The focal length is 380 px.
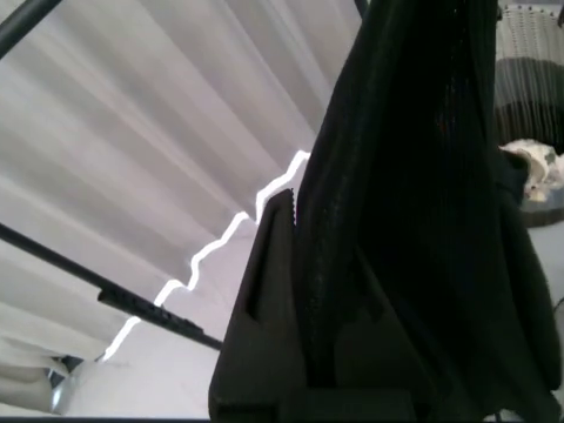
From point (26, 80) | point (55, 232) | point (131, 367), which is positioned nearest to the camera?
point (26, 80)

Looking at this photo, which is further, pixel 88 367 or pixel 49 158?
pixel 88 367

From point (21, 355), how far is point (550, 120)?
2.038 metres

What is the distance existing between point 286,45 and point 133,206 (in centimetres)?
83.2

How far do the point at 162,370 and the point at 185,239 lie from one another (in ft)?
1.758

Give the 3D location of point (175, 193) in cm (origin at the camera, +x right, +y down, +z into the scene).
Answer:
(-42.2, -7.3, 150.4)

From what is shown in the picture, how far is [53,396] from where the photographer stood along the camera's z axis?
1.638m

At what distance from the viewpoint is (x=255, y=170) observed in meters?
1.666

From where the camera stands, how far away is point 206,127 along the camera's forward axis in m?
1.441

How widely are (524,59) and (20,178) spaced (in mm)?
1517

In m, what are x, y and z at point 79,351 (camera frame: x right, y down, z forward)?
(-0.863, 0.598, 1.581)

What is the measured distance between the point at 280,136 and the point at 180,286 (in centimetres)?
78.7

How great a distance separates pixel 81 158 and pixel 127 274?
1.752ft

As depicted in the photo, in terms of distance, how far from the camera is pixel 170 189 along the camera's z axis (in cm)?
148.8

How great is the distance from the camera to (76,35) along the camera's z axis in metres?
1.070

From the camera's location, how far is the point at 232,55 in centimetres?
134.9

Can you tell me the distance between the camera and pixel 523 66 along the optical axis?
1.083 m

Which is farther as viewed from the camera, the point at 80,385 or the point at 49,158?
the point at 80,385

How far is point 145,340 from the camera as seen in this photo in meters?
1.608

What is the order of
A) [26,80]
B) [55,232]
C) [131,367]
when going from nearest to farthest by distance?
[26,80], [55,232], [131,367]

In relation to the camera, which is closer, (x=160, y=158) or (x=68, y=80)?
(x=68, y=80)

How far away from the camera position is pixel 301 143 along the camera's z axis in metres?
1.715

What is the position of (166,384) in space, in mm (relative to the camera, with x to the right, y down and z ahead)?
(-443, 663, 1438)
